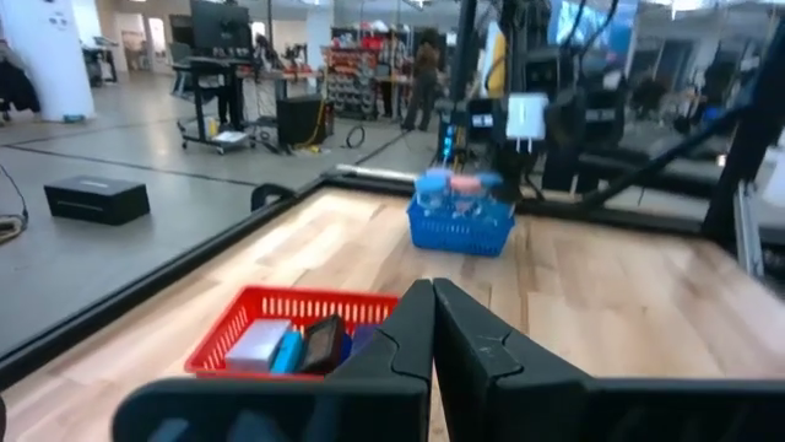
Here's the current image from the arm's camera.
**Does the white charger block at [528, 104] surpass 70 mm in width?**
No.

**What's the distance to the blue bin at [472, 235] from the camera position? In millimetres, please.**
560

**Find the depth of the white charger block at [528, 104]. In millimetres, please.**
432

